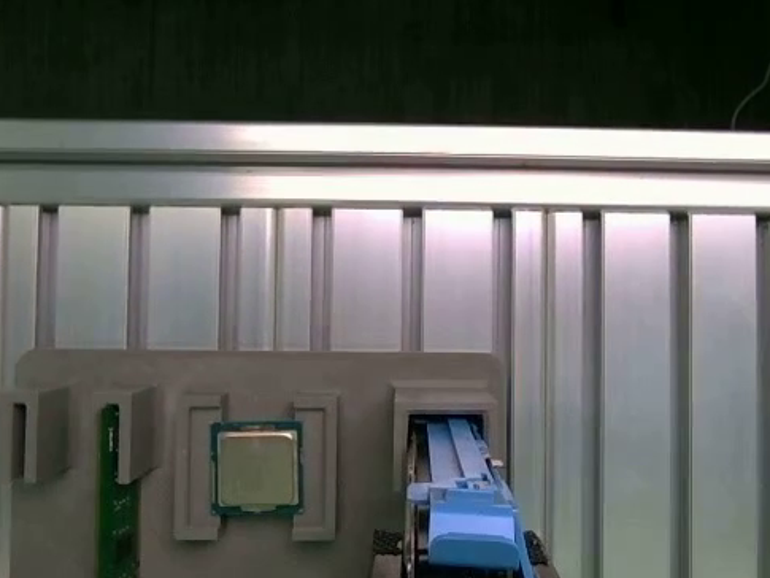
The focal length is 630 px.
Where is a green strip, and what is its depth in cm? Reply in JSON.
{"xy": [118, 500], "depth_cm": 24.4}
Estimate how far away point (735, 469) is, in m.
0.28
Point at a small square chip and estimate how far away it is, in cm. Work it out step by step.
Location: (256, 456)
Edges: (255, 421), (257, 513)
Size in the image = sqrt((257 - 255)^2 + (513 - 421)^2) = 92 px
True size ≈ 3.7 cm
Distance = focal length * true size / size in the image = 630 * 3.7 / 92 = 25.3 cm
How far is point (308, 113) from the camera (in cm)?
110.8
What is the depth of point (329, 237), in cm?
27.5
